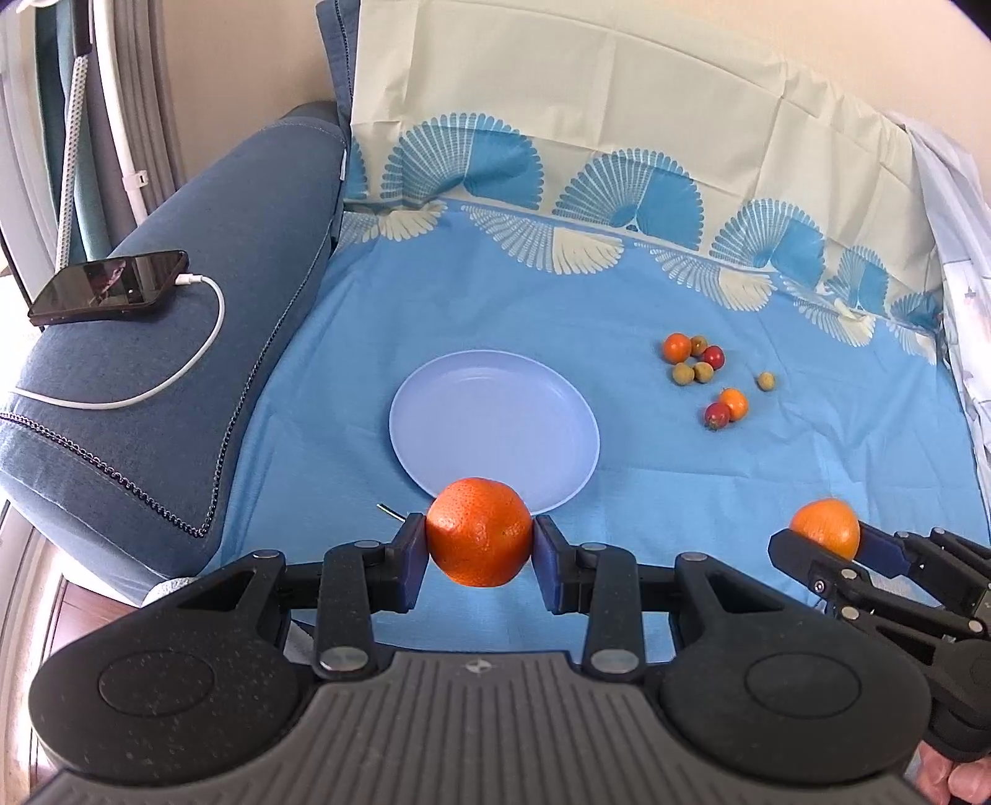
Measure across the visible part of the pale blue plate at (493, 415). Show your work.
Actual size ≈ 19.0 cm
Edge pixels: (390, 410), (599, 447)
Size in the image = √((599 - 390)² + (447 - 410)²) = 212 px
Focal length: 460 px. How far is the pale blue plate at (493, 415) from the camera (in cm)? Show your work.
Depth = focal length · actual size / size in the image = 460 · 19.0 / 212 = 41.2 cm
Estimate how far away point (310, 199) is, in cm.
50.2
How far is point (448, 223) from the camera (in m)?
0.635
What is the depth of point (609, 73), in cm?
52.6
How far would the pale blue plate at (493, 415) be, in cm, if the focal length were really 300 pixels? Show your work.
Depth = focal length · actual size / size in the image = 300 · 19.0 / 212 = 26.9 cm
